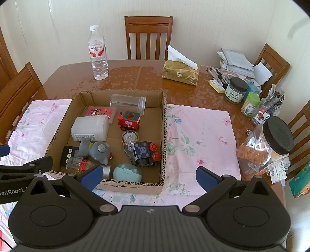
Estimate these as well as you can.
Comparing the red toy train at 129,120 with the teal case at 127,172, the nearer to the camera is the teal case.
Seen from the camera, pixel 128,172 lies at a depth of 27.7 centimetres.
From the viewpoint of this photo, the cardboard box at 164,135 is 28.0 centimetres away.
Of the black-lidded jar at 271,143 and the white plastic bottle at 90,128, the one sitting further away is the white plastic bottle.
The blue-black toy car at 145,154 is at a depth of 28.3 centimetres.
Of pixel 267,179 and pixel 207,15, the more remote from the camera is pixel 207,15.
